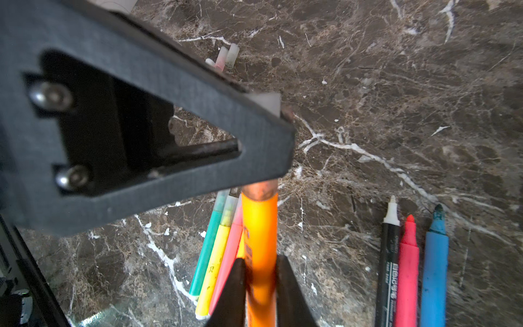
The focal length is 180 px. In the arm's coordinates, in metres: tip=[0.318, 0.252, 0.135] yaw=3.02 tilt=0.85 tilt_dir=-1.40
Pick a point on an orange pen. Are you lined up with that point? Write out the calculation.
Orange pen: pixel (259, 226)
Going straight down, the gripper lands at: (261, 267)
Error right in the image ≈ 0.007 m
Error up in the image ≈ 0.019 m
Image right, in the arm's axes = (cos(yaw), sin(yaw)) = (cos(3.02), sin(3.02)) = (-0.993, 0.121)
Image up, in the arm's axes = (-sin(yaw), cos(yaw)) = (-0.121, -0.993)
Move = error right × image right + error up × image up = 0.007 × (-0.993, 0.121) + 0.019 × (-0.121, -0.993) = (-0.009, -0.018) m
New position = tip + move = (0.318, 0.252) + (-0.009, -0.018) = (0.309, 0.234) m
Length of the move = √((-0.009)² + (-0.018)²) = 0.02012 m
Lined up (within 0.02 m)? 0.02012 ≥ 0.02, so no
